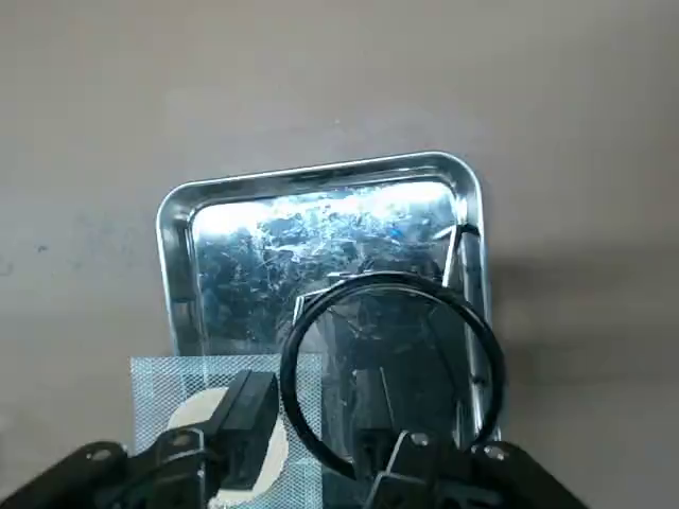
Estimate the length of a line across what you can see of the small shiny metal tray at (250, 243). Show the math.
Real span ≈ 20.5 cm
Edges: (162, 276), (483, 234)
Span in pixels = √((483 - 162)² + (276 - 234)²) = 324 px
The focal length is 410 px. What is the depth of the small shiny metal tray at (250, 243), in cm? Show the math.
Distance from the camera = focal length · real span / span in pixels = 410 · 20.5 / 324 = 25.9 cm
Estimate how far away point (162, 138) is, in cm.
28.3
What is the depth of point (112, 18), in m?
0.281
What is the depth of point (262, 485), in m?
0.280
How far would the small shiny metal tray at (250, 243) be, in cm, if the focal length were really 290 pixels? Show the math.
Distance from the camera = focal length · real span / span in pixels = 290 · 20.5 / 324 = 18.3 cm
